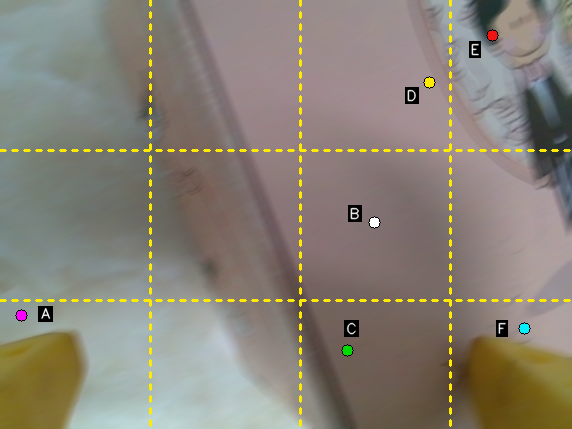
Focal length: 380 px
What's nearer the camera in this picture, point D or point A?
Point D is nearer.
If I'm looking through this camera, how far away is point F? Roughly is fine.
Depth: 106 millimetres.
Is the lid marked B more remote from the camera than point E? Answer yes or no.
no
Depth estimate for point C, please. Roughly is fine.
The camera is 82 millimetres from point C.
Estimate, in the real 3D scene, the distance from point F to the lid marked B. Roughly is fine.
56 millimetres
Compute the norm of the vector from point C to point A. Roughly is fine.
Roughly 114 millimetres.
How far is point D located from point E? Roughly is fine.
30 millimetres
